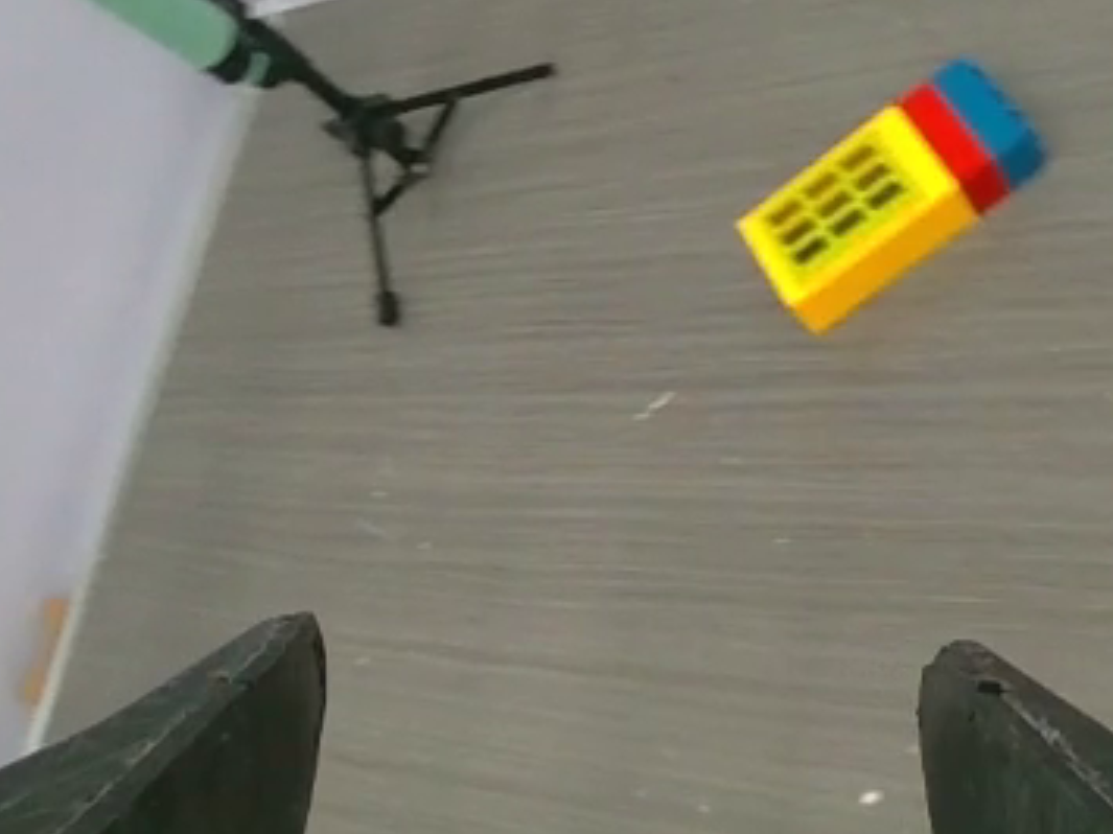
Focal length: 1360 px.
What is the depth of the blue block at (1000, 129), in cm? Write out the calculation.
Real span ~ 6.9 cm
Opposite edges: (948, 64), (1036, 174)
Span in the image = sqrt((1036 - 948)**2 + (174 - 64)**2) = 141 px
Depth = focal length * real span / span in the image = 1360 * 6.9 / 141 = 66.6 cm
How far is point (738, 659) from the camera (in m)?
0.643
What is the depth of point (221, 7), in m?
0.691
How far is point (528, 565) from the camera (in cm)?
72.9
